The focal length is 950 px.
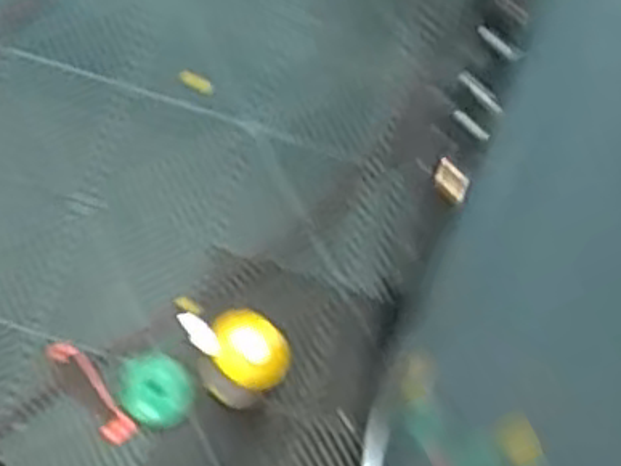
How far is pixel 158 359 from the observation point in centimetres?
129.7

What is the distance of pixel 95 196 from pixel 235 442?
1.334 ft

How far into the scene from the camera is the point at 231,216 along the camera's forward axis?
4.563 ft

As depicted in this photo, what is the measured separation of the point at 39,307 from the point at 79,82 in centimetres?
34.8

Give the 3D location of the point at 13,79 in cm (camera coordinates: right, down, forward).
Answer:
(-44.3, -22.9, 140.9)

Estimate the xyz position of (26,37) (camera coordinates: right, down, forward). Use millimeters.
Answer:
(-427, -293, 1422)

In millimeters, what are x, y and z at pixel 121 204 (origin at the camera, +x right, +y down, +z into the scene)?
(-276, -41, 1380)

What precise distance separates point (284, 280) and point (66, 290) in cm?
30.9

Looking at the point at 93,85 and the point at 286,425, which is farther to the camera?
the point at 93,85

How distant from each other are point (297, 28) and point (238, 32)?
0.09 meters

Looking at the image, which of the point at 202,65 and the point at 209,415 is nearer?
the point at 209,415

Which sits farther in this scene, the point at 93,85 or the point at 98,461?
the point at 93,85

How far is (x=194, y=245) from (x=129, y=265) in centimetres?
9.9

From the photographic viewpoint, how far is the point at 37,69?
1.42 meters

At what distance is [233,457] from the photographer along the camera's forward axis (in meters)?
1.28

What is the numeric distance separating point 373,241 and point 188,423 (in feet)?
1.21

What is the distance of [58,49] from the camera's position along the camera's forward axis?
1427 mm

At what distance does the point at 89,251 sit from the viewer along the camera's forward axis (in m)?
1.35

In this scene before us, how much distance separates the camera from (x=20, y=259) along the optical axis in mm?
1336

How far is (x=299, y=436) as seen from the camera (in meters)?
1.29

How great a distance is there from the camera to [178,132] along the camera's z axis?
1419 millimetres
